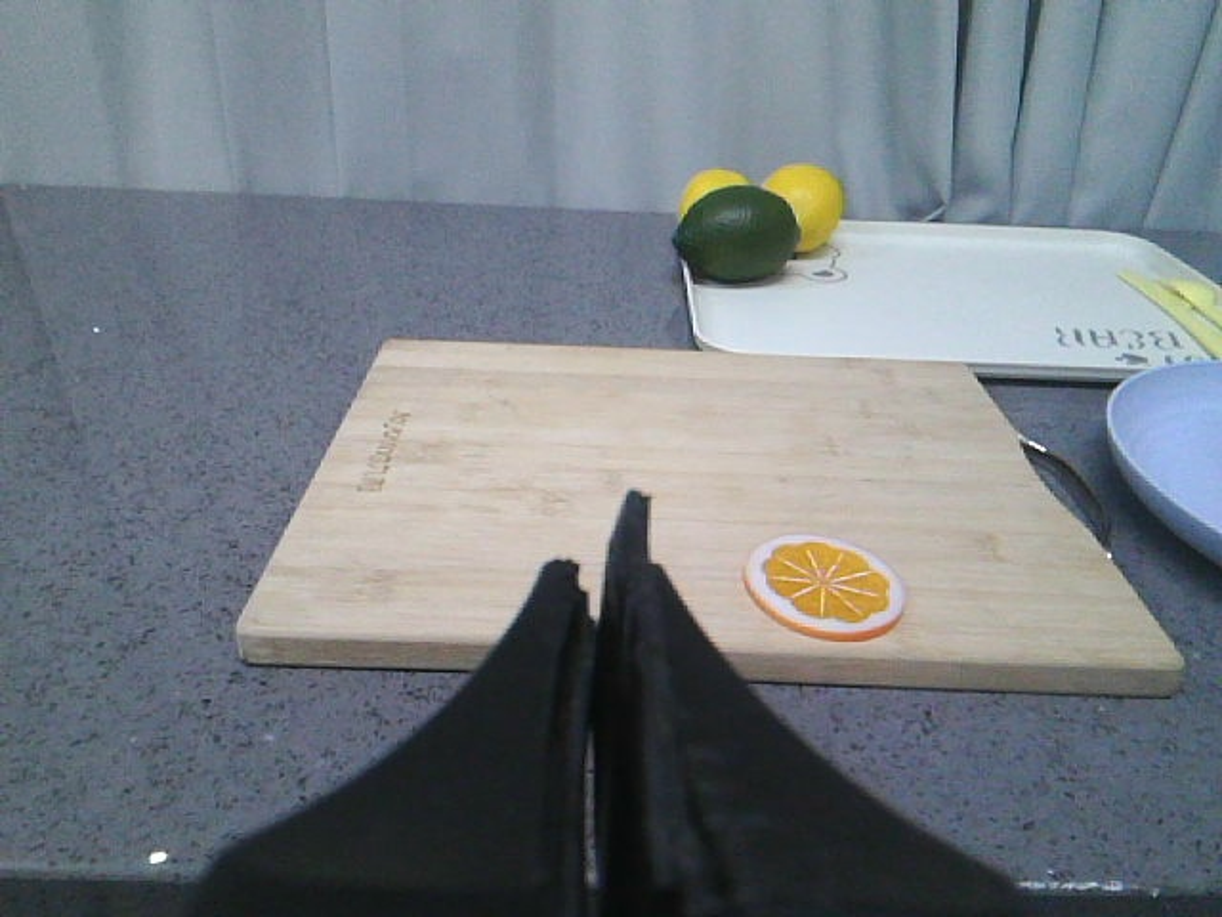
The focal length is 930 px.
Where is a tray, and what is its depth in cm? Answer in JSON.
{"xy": [1007, 300], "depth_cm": 66.1}
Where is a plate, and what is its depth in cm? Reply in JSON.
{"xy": [1165, 411], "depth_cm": 50.1}
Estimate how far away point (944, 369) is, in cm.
52.9
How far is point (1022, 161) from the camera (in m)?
0.806
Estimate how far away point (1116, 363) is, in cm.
55.5
